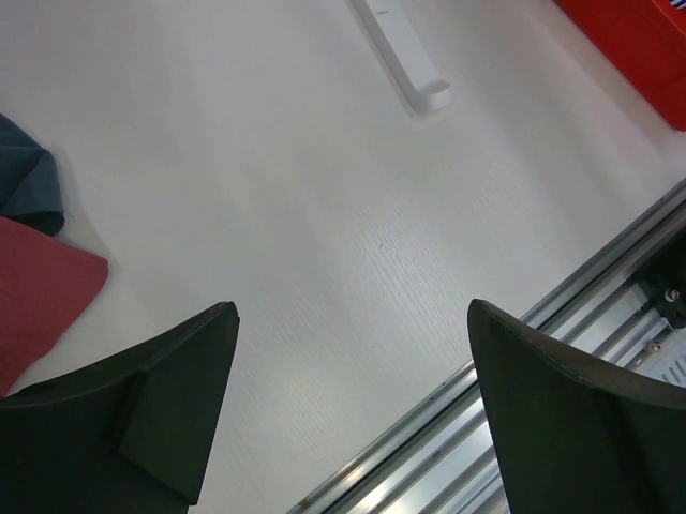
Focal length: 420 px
Q1. Robot self-check: advance 3 centimetres in gripper direction; still short of the maroon garment at (42, 300)? Return a boolean.
A1. True

Q2. With respect to the gripper, is the maroon garment at (42, 300) located on the left or on the right? Use a full sentence.
A2. The maroon garment at (42, 300) lies to the gripper's left.

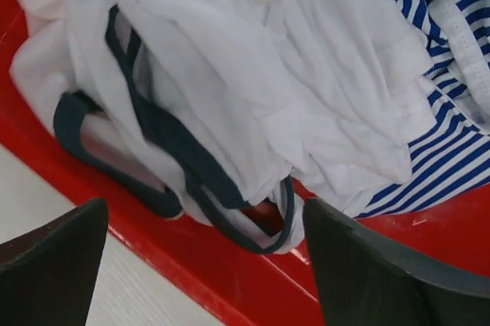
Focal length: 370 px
Q3. Robot self-check: advance 30 centimetres in gripper direction; still short of the blue-white striped garment at (451, 8)? Return a boolean.
A3. False

Q4. With respect to the gripper, is the blue-white striped garment at (451, 8) located on the left or on the right? Use a full sentence.
A4. The blue-white striped garment at (451, 8) lies to the gripper's right.

